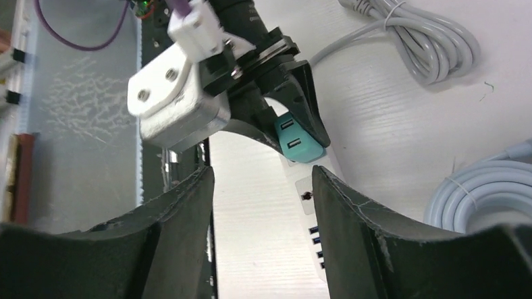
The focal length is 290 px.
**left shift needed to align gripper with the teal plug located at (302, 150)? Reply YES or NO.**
NO

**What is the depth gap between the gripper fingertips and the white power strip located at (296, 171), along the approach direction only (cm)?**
8 cm

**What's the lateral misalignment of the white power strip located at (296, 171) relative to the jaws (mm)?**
Right by 34 mm

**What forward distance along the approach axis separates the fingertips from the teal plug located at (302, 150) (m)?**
0.07 m

